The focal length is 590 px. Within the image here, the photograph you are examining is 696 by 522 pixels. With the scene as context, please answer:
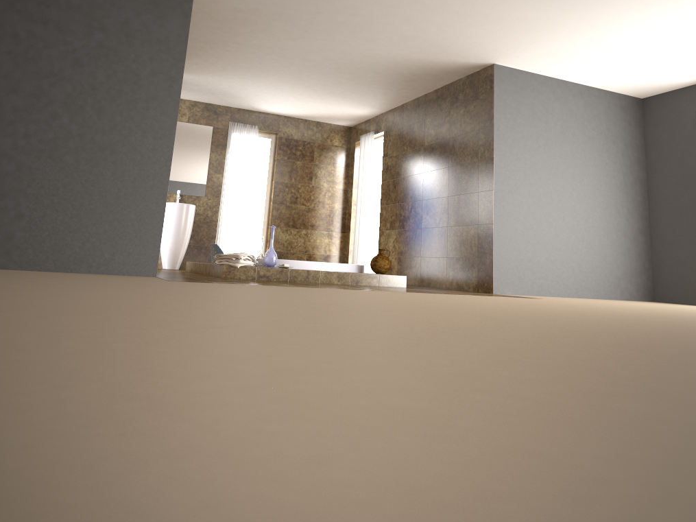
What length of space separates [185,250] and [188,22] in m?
4.08

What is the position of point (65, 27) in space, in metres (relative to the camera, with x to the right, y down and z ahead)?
(-2.31, -1.87, 4.54)

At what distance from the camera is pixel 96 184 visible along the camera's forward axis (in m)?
4.70

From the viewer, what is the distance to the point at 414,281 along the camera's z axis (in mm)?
7748

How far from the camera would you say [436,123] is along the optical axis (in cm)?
739

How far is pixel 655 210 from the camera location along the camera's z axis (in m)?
7.20

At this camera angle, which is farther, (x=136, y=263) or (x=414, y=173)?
(x=414, y=173)

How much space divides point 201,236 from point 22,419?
8435 mm

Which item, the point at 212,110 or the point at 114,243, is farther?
the point at 212,110

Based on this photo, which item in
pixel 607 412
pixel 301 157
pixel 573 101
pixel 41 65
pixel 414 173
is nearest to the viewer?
pixel 607 412

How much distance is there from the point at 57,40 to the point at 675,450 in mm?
5082

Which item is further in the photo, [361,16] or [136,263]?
[361,16]

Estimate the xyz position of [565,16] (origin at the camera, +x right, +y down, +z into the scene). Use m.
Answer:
(1.97, -2.17, 5.01)

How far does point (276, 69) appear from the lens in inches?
276

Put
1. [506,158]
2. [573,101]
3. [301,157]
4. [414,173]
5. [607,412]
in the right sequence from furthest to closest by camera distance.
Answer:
[301,157] > [414,173] > [573,101] > [506,158] > [607,412]

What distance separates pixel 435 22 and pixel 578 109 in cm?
250

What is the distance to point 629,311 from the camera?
4.06 metres

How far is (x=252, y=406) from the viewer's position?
743mm

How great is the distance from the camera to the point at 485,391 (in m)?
0.93

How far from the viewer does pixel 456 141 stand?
22.9 ft

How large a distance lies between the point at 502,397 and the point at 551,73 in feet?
21.2

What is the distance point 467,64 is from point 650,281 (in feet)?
11.1

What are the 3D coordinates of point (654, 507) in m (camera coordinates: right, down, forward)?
(0.23, 0.18, 0.50)
